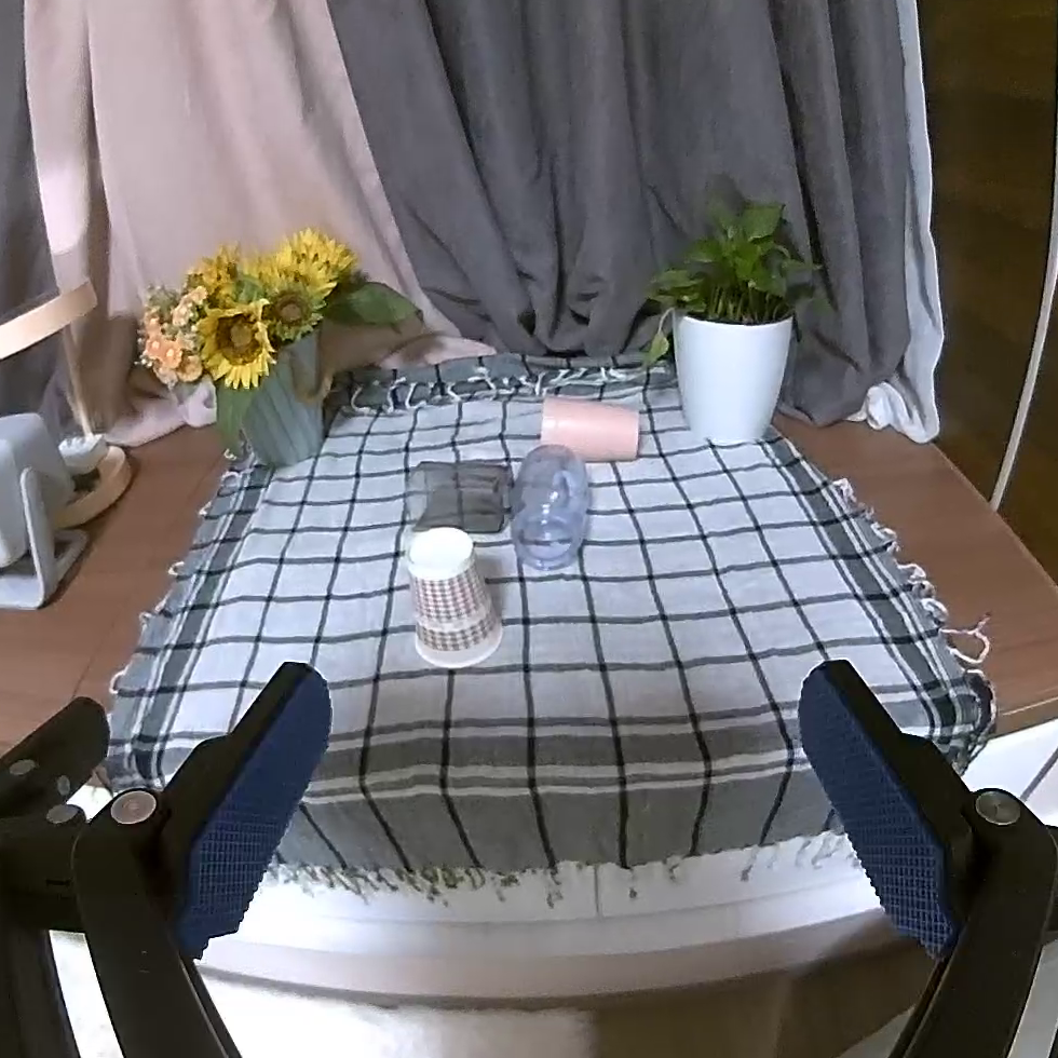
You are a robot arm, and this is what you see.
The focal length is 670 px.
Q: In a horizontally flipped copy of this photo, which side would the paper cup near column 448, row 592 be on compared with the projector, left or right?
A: Left.
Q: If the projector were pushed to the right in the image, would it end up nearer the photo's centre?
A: Yes.
